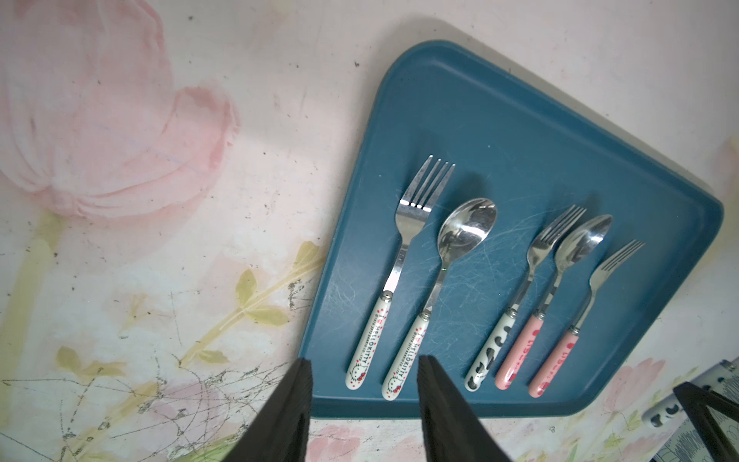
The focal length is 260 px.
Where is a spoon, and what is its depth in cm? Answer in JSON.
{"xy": [583, 239], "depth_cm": 21.2}
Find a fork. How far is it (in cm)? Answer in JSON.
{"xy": [550, 368], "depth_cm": 27.3}
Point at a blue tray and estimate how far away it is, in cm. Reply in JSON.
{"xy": [535, 158], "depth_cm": 18.6}
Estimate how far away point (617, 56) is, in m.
0.18
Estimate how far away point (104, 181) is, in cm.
13.4
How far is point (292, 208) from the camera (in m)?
0.16
